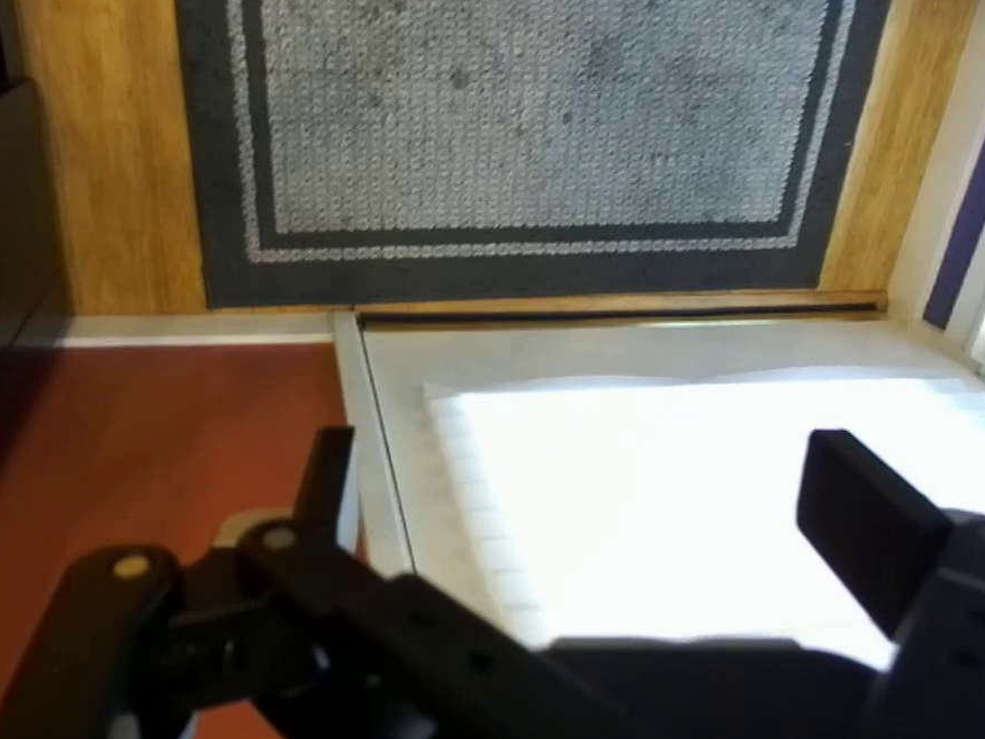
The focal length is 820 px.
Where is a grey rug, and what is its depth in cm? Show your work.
Location: (493, 128)
Opposite edges: (190, 133), (854, 133)
Size in the image = 854 - 190 = 664 px
Real size ≈ 116.1 cm
Distance from the camera = focal length · real size / size in the image = 820 · 116.1 / 664 = 143.4 cm
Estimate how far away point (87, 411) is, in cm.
117.9
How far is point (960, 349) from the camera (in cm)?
154.5
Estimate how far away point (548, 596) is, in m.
0.913
